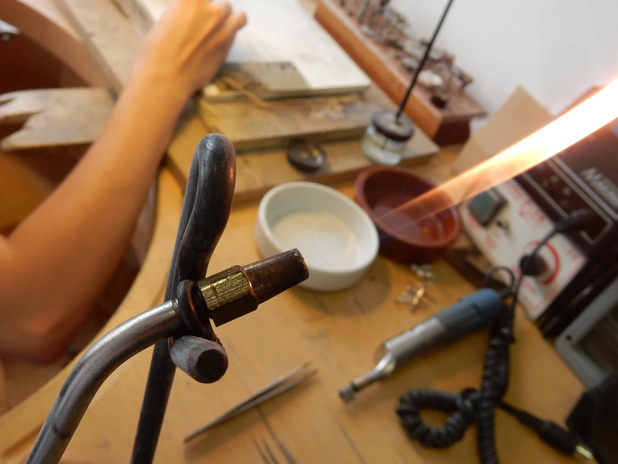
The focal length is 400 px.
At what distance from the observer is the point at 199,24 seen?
1.89 feet

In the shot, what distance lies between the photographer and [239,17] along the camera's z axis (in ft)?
2.06

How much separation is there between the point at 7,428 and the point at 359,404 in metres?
0.31

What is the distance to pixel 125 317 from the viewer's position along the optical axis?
392mm

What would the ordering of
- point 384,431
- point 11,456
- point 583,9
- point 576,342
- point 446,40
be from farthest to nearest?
point 446,40
point 583,9
point 576,342
point 384,431
point 11,456

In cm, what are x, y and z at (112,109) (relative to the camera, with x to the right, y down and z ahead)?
(-27, -17, 55)

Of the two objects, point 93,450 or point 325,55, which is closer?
point 93,450

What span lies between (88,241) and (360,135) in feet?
1.45

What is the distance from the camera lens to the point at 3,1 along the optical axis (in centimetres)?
61

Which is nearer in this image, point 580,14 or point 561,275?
point 561,275

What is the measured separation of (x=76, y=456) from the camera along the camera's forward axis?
1.06 feet

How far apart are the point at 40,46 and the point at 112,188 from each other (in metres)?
0.43

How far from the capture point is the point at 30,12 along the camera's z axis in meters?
0.63

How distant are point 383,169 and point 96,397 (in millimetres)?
455

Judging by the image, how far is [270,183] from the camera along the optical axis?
1.79 ft

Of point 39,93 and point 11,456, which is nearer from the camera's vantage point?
point 11,456

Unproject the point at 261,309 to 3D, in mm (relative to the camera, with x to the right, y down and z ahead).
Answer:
(-54, 88, 458)

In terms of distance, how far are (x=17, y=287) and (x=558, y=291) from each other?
0.60 meters

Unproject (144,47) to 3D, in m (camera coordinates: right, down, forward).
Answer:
(-0.22, -0.25, 0.55)

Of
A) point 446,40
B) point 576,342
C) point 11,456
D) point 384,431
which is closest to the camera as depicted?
point 11,456

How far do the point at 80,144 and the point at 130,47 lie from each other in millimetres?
209

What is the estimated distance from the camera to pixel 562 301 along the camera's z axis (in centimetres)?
52

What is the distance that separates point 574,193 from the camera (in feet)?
1.65
